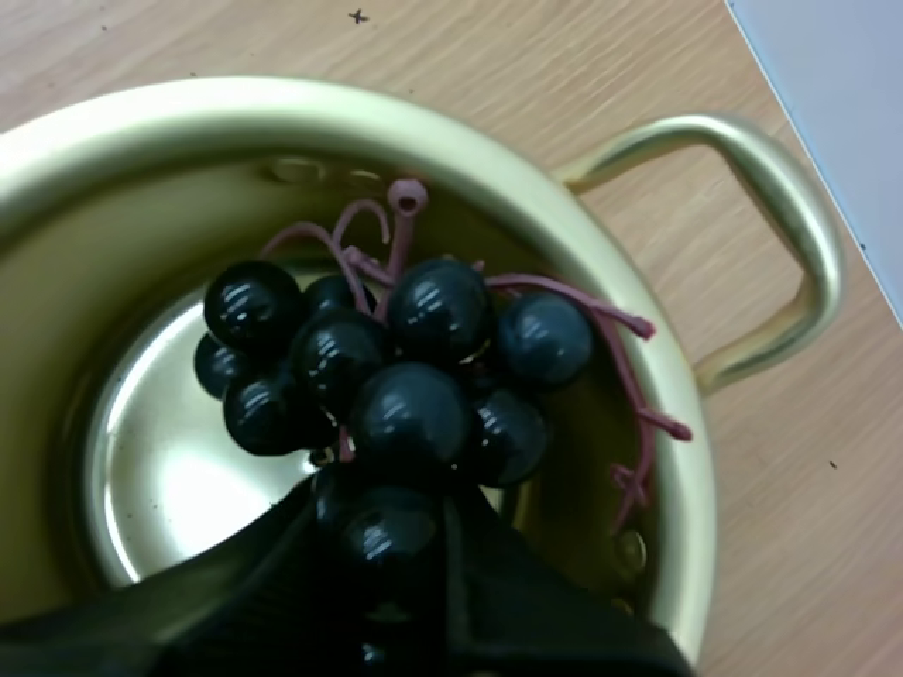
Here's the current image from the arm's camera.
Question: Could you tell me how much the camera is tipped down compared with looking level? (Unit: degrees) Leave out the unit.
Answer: 80

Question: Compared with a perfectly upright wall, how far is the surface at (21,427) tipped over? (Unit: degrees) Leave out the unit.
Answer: 10

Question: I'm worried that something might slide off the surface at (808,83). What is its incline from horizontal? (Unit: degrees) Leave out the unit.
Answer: 0

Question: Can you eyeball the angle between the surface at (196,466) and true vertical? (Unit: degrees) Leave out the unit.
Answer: 88

